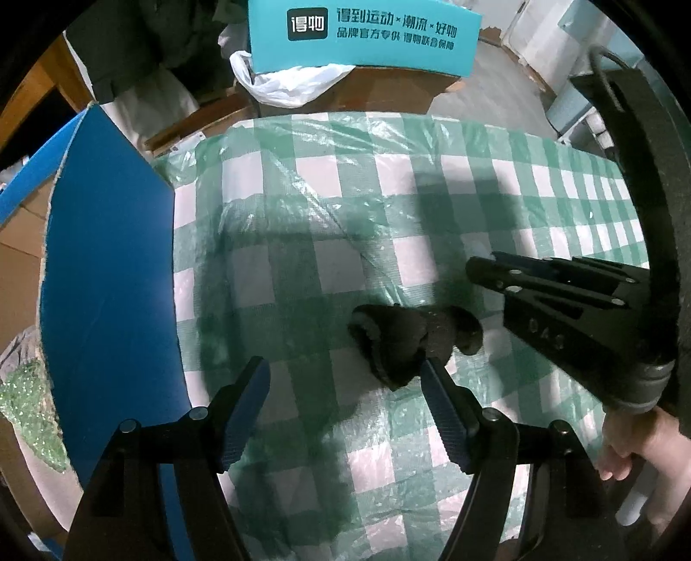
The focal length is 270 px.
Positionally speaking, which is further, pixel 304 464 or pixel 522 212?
pixel 522 212

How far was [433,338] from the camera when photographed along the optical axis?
13.7 cm

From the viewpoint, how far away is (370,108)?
39.1cm

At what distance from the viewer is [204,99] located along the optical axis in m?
0.477

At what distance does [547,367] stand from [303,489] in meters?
0.226

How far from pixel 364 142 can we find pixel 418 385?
18.2 centimetres

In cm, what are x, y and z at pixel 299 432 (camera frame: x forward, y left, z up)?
(14.2, 2.6, -8.6)

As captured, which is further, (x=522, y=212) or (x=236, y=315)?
(x=522, y=212)

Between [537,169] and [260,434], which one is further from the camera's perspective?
[537,169]

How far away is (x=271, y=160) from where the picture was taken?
0.162 meters

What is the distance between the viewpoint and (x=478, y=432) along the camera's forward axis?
0.065m

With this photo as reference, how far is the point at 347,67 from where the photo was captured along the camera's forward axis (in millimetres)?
271

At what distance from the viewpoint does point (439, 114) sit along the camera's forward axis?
2.189 feet

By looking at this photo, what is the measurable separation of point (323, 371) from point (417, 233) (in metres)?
0.116

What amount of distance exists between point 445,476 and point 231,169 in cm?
27.3

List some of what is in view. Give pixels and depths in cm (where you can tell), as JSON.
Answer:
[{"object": "white plastic bag", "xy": [284, 86], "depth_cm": 27.0}, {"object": "teal printed box", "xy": [367, 34]}, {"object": "blue board", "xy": [108, 281]}, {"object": "green glittery cloth", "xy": [26, 401]}, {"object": "green-checked tablecloth", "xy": [302, 215], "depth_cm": 16.6}]

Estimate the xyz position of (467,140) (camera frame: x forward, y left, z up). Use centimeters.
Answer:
(19.1, -11.2, 13.6)

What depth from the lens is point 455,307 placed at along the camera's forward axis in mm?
172
